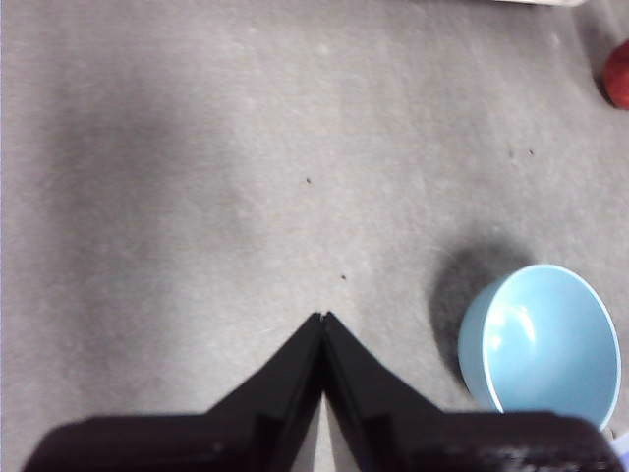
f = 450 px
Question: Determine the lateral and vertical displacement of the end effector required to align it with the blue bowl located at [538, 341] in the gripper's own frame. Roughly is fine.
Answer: 0.17 meters to the right and 0.13 meters down

